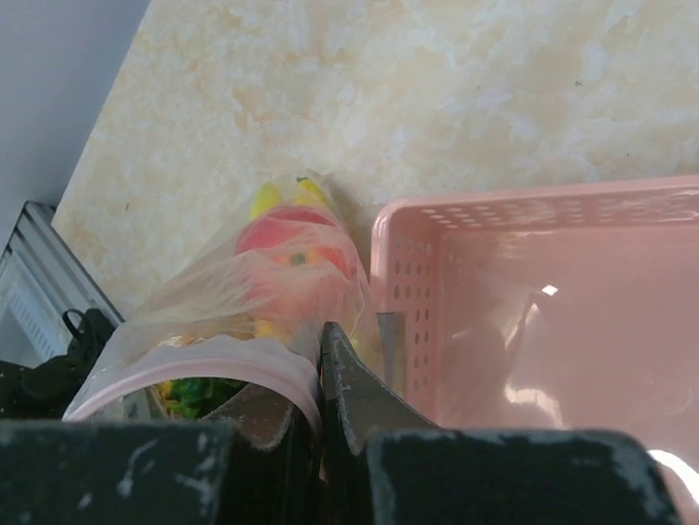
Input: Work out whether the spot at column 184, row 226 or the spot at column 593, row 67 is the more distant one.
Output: The spot at column 184, row 226.
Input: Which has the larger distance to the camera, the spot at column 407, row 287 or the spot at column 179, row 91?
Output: The spot at column 179, row 91.
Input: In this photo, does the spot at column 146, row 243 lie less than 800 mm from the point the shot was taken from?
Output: Yes.
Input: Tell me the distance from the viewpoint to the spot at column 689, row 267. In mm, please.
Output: Around 272 mm.
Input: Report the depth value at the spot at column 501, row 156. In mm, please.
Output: Around 327 mm.
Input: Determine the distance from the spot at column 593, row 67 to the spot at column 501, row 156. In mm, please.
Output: Around 76 mm.
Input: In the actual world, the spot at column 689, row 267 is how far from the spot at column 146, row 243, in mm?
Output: Around 467 mm.
